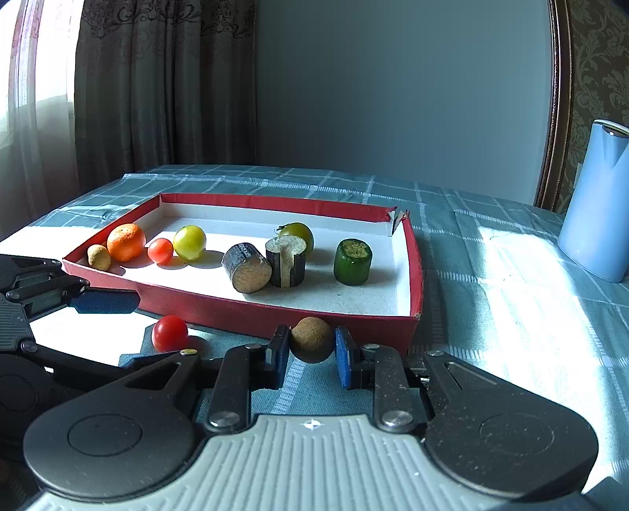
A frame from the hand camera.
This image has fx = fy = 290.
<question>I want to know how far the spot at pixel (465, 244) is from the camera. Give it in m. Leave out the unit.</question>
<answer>0.334</answer>
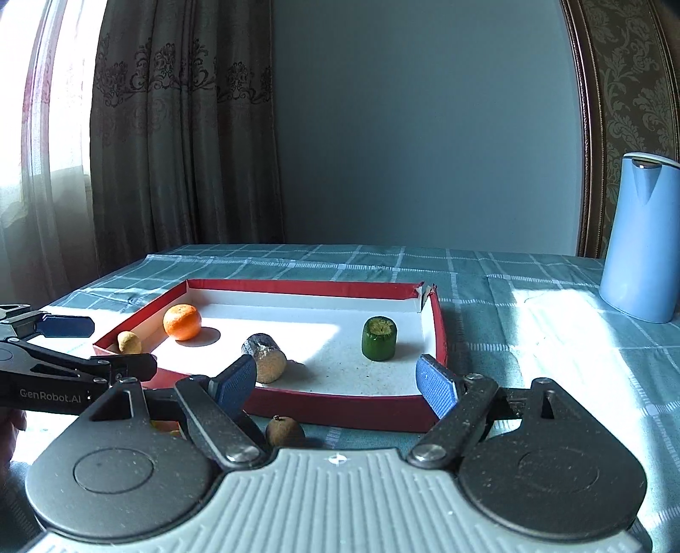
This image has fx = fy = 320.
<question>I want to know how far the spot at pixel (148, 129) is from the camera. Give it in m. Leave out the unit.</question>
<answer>0.808</answer>
